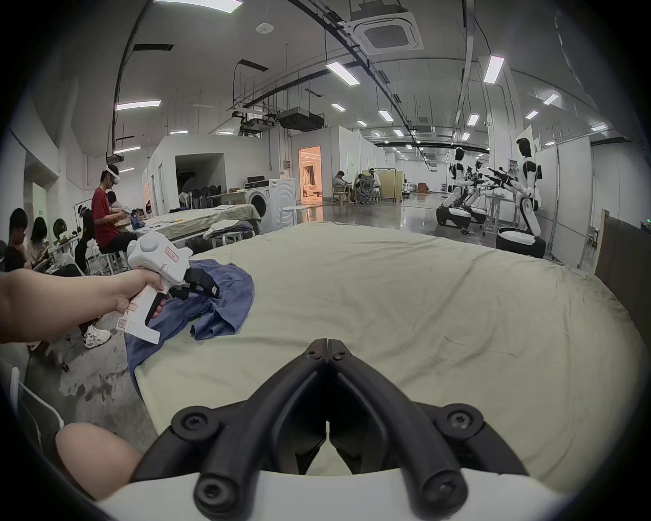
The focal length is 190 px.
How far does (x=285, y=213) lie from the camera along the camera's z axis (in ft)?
8.179

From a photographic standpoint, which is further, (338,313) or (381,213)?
(381,213)

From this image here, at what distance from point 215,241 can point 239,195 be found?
1.863m

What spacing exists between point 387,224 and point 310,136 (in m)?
5.617

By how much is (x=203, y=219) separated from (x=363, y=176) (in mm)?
5908

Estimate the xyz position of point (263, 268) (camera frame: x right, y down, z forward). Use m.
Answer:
(-0.195, 0.024, 0.589)

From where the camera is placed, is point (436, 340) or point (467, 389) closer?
point (467, 389)

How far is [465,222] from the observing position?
3.045 m

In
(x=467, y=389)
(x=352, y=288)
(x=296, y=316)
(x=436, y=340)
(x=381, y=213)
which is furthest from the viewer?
(x=381, y=213)

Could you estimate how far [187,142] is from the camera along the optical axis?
4581mm

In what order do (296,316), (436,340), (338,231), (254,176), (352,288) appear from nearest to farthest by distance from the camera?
(436,340)
(296,316)
(352,288)
(338,231)
(254,176)

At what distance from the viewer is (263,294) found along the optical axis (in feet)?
1.437

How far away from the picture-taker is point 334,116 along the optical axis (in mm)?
6990

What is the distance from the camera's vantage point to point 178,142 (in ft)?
14.201

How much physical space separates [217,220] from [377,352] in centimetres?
175.2

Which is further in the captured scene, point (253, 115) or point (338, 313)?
point (253, 115)

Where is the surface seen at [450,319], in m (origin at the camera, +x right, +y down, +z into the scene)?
(0.247, 0.116, 0.317)

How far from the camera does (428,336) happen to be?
284mm

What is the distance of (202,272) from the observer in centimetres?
35.6

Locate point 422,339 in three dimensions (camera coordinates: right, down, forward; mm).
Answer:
(164, 133, 281)

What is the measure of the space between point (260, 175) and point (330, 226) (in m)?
7.364

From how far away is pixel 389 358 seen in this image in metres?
0.255

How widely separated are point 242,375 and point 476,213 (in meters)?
5.240
